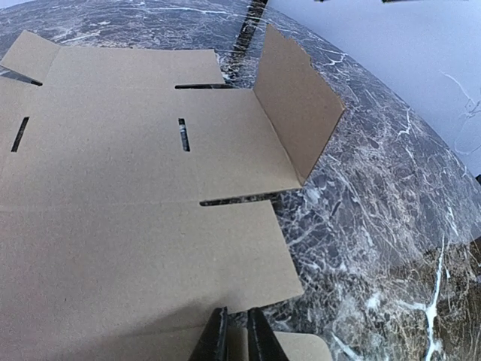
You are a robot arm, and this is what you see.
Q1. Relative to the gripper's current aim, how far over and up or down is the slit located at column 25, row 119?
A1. Roughly 13.6 centimetres to the left and 7.2 centimetres up.

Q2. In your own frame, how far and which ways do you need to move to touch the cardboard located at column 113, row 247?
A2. Go 5.6 centimetres to the left, 1.8 centimetres up and 2.0 centimetres forward.

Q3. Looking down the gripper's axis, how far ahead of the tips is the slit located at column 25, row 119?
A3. Around 6.6 centimetres to go.

